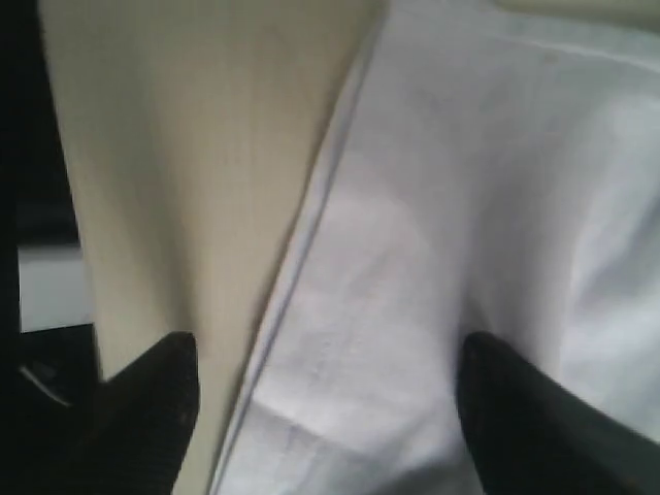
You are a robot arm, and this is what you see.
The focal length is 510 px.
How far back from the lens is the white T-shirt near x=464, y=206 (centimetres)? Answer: 12.7 centimeters
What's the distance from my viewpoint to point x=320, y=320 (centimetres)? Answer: 13.0 centimeters
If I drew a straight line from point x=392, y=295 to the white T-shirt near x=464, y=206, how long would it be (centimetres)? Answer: 2.9 centimeters
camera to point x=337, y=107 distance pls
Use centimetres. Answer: 12.5 centimeters
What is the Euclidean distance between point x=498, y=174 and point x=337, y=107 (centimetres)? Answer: 4.3 centimeters
